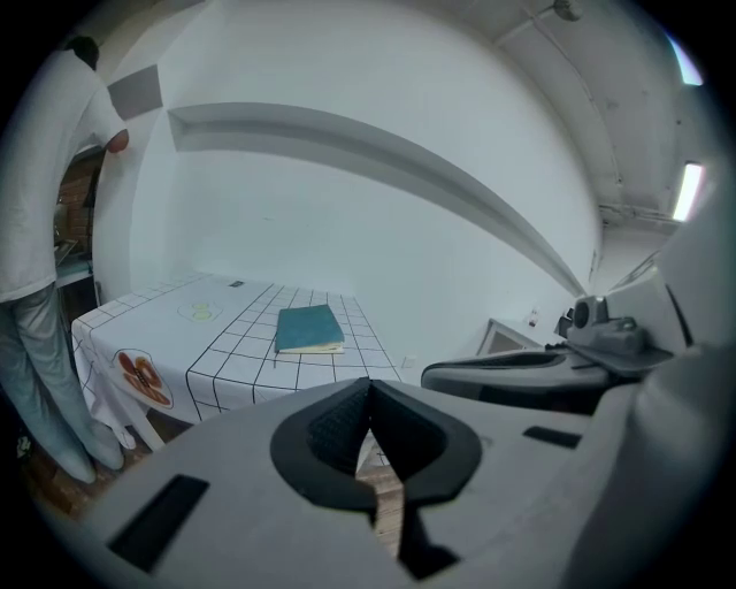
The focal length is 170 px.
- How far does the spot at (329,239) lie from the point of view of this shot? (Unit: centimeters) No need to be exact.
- approximately 75cm
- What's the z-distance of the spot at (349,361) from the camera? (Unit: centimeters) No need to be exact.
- approximately 36cm
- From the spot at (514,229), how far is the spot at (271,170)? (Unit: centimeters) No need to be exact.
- approximately 156cm
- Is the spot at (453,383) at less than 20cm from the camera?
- yes
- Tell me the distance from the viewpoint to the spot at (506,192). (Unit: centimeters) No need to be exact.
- approximately 74cm
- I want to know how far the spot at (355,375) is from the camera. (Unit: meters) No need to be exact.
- approximately 0.32m
